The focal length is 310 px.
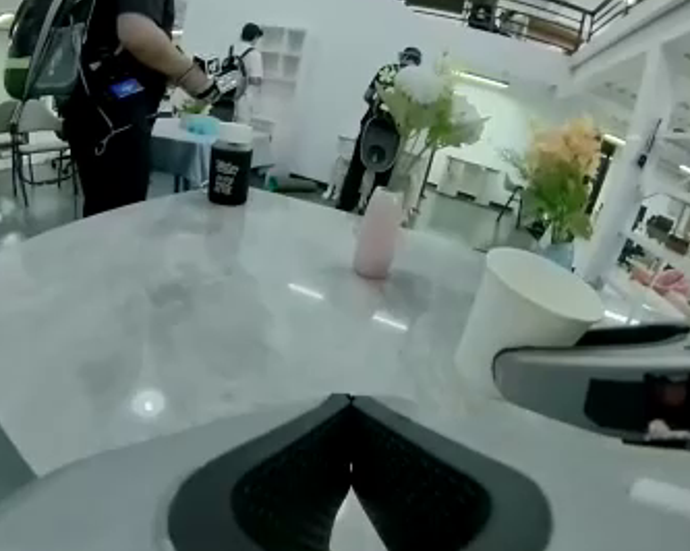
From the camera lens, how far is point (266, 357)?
0.278 metres

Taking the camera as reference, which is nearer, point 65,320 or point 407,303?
point 65,320

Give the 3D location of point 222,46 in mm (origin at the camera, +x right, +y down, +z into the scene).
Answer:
(-1552, -2816, 3167)

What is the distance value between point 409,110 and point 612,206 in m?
2.911

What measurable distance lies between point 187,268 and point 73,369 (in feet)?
0.619

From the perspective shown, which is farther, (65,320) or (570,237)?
(570,237)

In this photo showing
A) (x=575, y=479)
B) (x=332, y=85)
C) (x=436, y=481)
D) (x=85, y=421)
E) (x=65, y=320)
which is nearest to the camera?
(x=436, y=481)

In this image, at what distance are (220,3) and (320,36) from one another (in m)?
1.447

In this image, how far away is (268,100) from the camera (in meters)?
3.382

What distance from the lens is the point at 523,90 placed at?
402.0cm

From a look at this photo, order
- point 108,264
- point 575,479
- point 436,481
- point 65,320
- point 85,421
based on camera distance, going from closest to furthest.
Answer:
1. point 436,481
2. point 85,421
3. point 575,479
4. point 65,320
5. point 108,264

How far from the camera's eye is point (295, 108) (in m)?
3.363

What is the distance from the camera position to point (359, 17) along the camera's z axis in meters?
2.859

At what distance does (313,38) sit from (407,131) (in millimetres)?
3673

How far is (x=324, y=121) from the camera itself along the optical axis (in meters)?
3.399

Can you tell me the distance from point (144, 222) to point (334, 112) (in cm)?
340.8

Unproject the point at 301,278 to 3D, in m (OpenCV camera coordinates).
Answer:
(-0.057, 0.004, 0.410)

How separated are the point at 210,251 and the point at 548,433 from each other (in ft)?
1.486

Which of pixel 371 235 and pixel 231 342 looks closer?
pixel 231 342

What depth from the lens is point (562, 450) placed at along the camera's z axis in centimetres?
23.1

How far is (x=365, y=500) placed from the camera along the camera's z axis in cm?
9.9

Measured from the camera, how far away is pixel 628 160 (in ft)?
6.492

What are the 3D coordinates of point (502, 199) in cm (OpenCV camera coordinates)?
(271.8, -127.2, 493.4)
